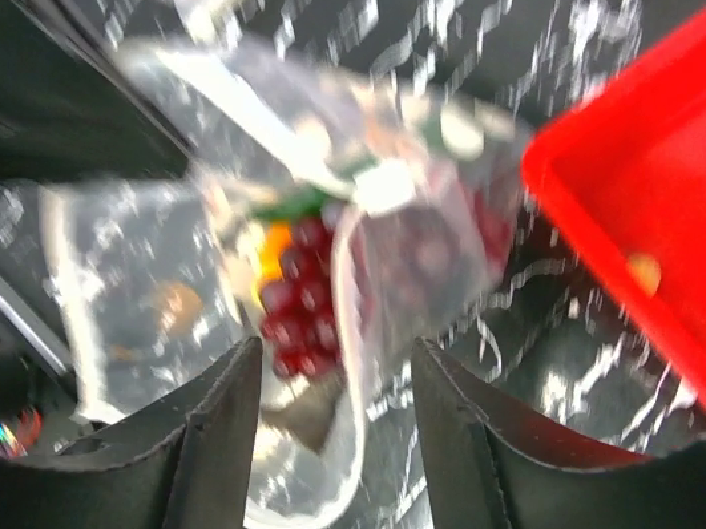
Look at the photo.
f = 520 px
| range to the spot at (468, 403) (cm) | 9.3 |
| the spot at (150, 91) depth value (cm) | 17.2 |
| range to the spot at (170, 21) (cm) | 48.3 |
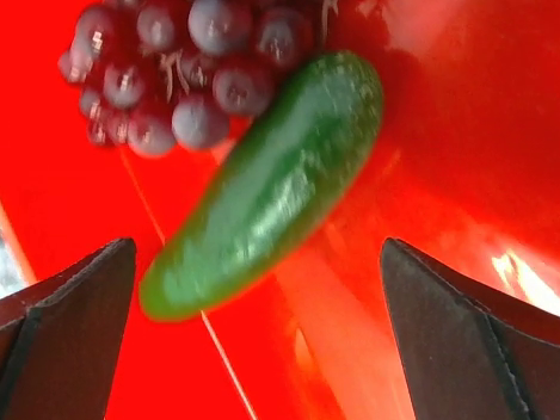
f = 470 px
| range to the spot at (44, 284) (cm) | 10.3 |
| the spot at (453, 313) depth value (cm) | 9.7 |
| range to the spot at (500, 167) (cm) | 15.9 |
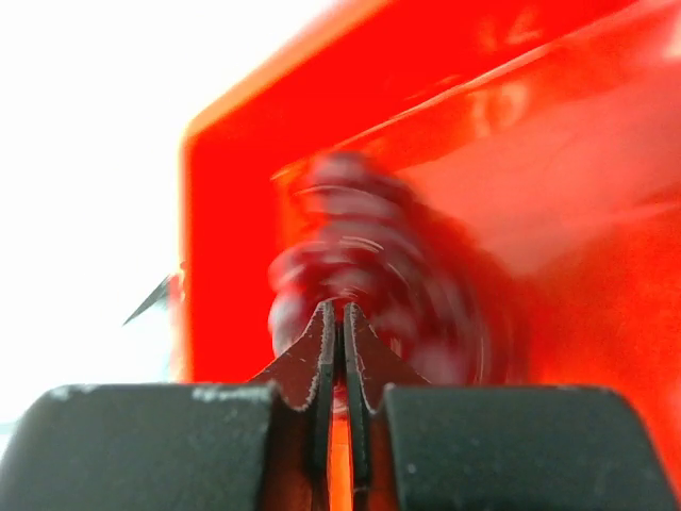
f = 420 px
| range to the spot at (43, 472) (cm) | 3.0 |
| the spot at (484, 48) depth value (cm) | 20.0 |
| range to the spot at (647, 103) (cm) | 16.9 |
